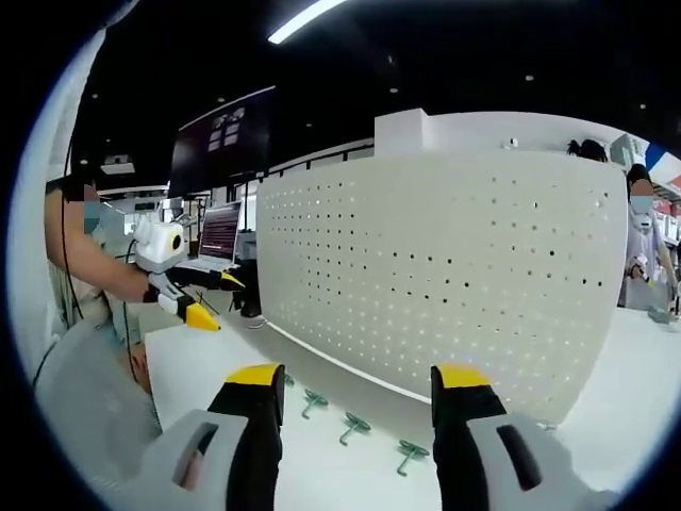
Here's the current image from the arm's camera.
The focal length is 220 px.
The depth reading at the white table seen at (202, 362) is 35.4 cm.
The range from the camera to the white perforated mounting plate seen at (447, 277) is 26.6 cm.
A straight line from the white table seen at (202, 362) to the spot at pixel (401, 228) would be 45.8 cm long.
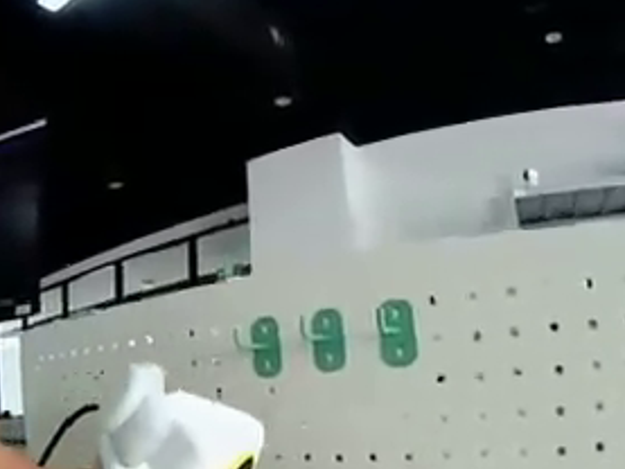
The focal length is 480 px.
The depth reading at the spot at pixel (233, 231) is 412.9 cm.
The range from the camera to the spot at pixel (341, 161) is 307.1 cm.
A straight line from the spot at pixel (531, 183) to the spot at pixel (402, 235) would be 100.8 cm long.
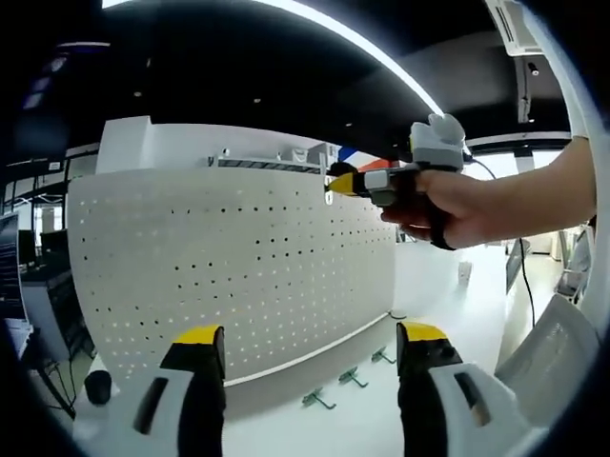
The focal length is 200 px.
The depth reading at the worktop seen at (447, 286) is 66.1 cm.
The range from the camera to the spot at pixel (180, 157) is 218.3 cm.
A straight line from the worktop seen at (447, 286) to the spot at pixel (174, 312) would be 88.4 cm long.
